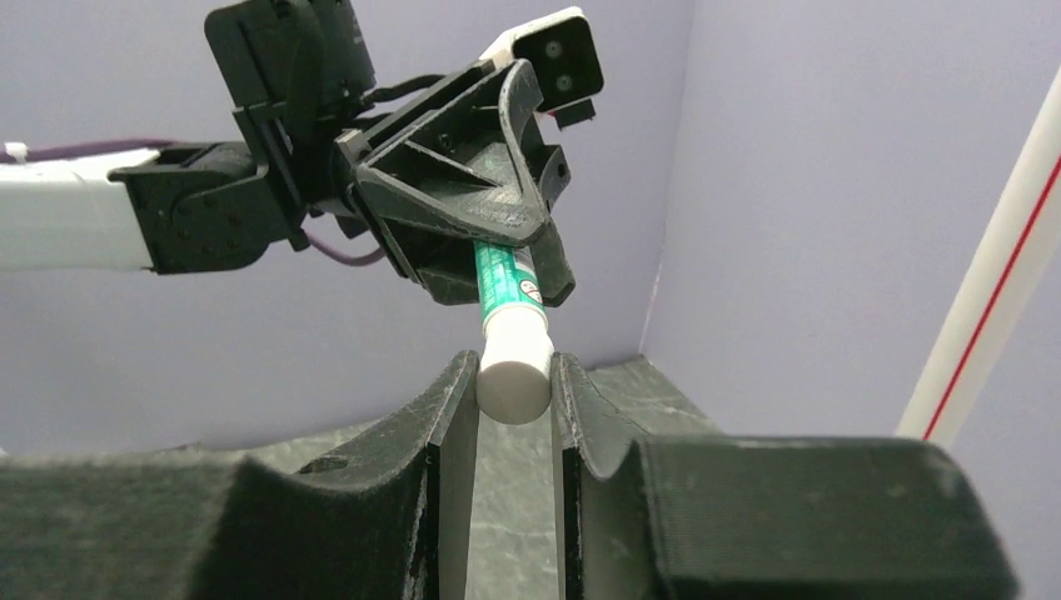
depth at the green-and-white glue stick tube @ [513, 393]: 13.4 cm
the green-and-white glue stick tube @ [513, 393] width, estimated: 1.7 cm
